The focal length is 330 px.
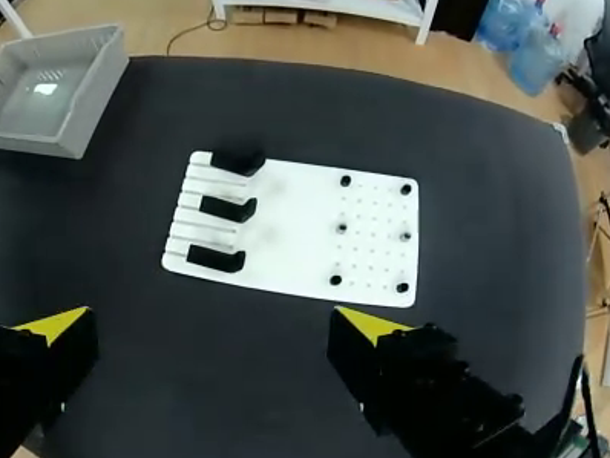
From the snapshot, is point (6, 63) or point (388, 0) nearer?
point (6, 63)

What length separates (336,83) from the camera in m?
0.454

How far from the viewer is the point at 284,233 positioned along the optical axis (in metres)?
0.371

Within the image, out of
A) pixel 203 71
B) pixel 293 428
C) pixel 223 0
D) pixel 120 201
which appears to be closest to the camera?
pixel 293 428

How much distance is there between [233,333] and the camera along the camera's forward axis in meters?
0.339

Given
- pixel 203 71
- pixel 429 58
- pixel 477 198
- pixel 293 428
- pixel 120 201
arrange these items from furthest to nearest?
pixel 429 58
pixel 203 71
pixel 477 198
pixel 120 201
pixel 293 428

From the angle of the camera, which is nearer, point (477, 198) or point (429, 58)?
point (477, 198)

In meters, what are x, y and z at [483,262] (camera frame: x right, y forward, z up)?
(0.240, 0.383, -0.048)

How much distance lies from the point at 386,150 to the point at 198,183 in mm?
251

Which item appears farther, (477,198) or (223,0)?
(223,0)

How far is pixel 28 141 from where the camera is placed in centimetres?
32.6

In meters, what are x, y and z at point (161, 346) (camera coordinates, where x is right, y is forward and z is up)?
(-0.154, 0.326, -0.138)

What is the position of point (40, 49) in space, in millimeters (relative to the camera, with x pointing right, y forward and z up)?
(-500, 404, 356)

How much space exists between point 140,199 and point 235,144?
5.73 inches

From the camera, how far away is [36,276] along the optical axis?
329 millimetres

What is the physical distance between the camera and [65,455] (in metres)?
0.261

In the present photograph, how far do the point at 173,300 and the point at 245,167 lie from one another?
176 millimetres

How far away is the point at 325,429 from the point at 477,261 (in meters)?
0.271

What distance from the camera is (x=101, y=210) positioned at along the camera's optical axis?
36.8cm

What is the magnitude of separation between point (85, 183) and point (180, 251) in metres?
0.189

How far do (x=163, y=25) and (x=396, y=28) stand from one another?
1.378 m

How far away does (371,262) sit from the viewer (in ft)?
1.206

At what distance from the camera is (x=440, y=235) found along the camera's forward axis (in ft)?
1.279
